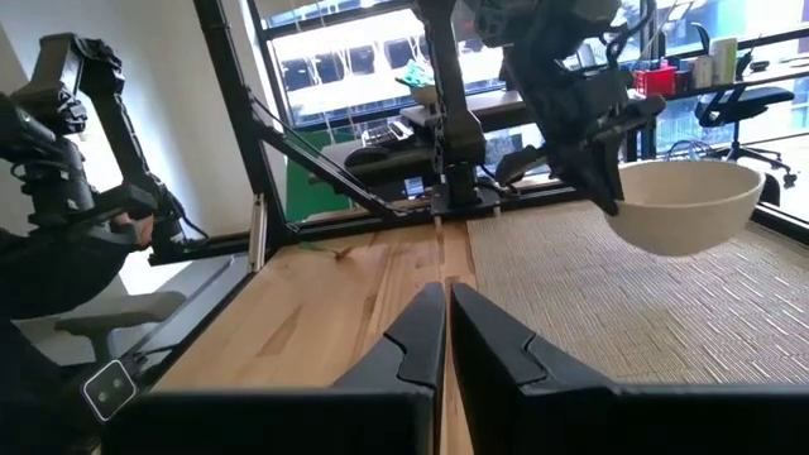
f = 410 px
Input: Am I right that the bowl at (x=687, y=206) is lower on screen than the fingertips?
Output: no
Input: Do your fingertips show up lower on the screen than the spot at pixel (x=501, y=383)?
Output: no
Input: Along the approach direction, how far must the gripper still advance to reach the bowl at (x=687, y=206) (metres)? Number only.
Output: 0.256
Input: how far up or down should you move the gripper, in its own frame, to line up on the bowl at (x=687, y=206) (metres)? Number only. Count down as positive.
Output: 0.054
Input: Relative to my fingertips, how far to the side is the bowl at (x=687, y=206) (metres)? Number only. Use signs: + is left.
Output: -0.237
